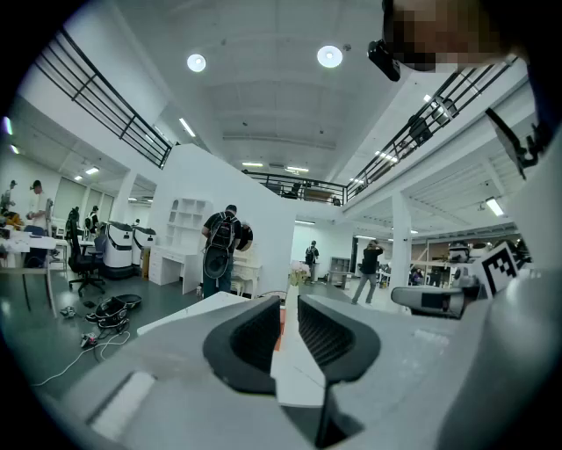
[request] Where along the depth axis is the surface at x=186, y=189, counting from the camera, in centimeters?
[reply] approximately 262.2 centimeters
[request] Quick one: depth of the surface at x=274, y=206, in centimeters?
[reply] approximately 270.3 centimeters
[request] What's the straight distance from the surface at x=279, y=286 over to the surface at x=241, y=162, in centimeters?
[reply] approximately 676.9 centimeters
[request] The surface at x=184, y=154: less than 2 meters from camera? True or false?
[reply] false
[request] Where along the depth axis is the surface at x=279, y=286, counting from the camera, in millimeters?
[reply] approximately 2506 millimeters
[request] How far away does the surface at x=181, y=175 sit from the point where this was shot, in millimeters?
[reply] approximately 2677 millimeters
